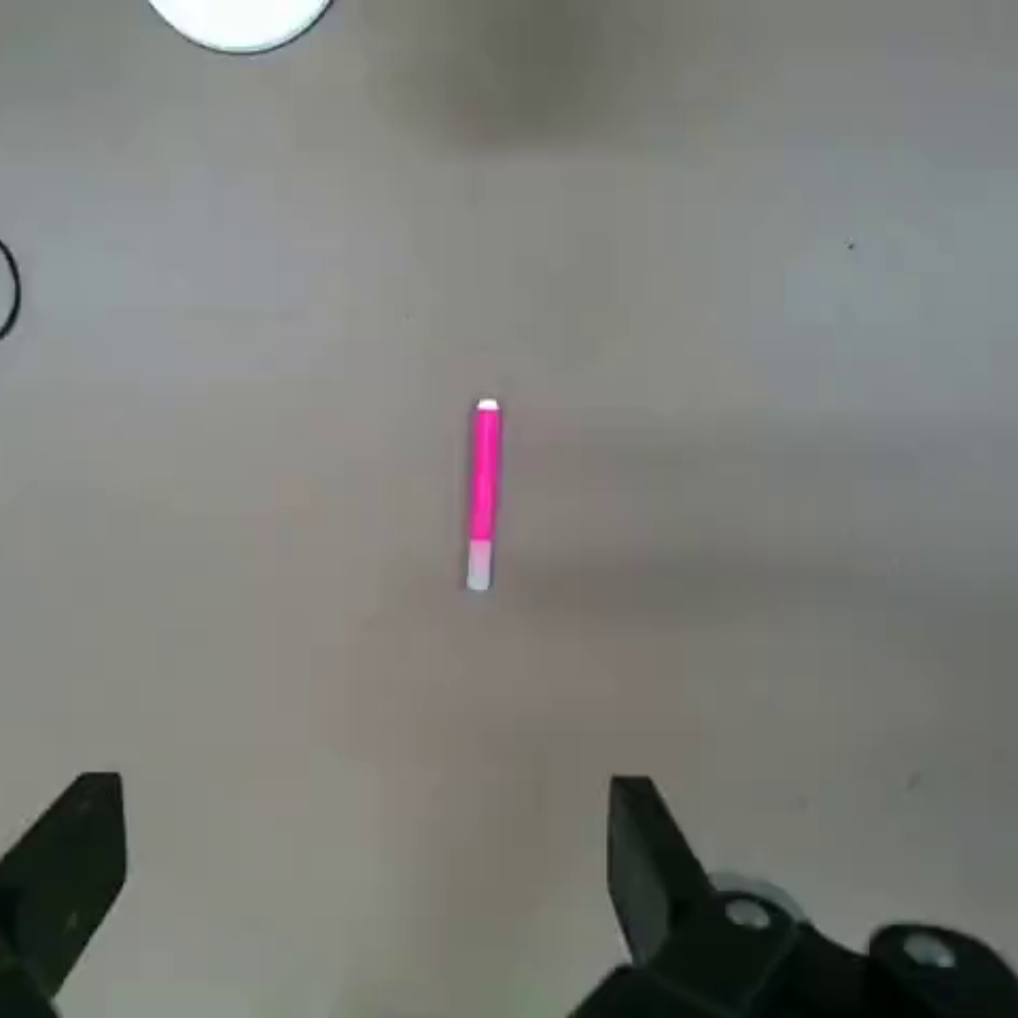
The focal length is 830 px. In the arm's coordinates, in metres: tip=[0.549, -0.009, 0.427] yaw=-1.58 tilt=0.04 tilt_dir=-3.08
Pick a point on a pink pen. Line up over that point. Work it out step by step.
Pink pen: at (488, 412)
Where the gripper would land: (411, 489)
Gap right in the image ≈ 0.054 m
Gap up in the image ≈ 0.053 m
Image right, in the arm's axes = (cos(yaw), sin(yaw)) = (cos(-1.58), sin(-1.58)) = (-0.009, -1.000)
Image up, in the arm's axes = (-sin(yaw), cos(yaw)) = (1.000, -0.009)
Move = gap right · image right + gap up · image up = 0.054 · (-0.009, -1.000) + 0.053 · (1.000, -0.009) = (0.053, -0.054) m
New position = tip + move = (0.549, -0.009) + (0.053, -0.054) = (0.602, -0.063) m
Distance to move = √(0.053² + (-0.054)²) = 0.076 m
Already lined up (within 0.02 m)? 0.076 ≥ 0.02, so no
